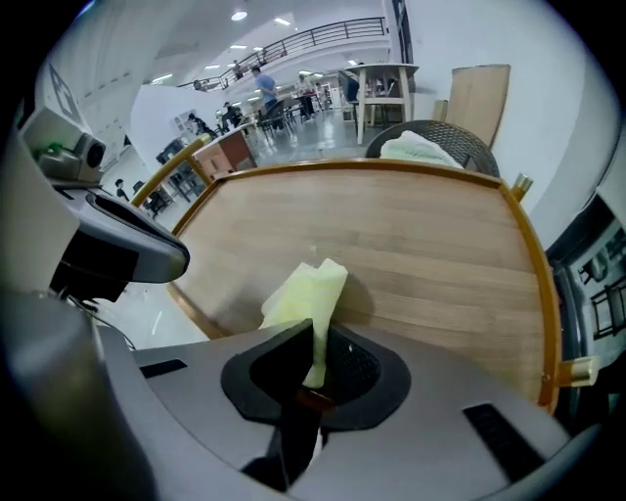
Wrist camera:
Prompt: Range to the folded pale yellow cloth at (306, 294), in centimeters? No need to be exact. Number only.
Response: 12

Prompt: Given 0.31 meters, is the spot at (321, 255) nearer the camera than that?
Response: yes

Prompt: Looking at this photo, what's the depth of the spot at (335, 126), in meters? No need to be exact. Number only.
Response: 2.04

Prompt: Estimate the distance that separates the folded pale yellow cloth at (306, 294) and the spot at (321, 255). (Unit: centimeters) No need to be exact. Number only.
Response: 4

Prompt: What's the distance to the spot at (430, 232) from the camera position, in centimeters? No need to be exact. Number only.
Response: 13

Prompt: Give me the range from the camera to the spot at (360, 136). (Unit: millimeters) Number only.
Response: 1228

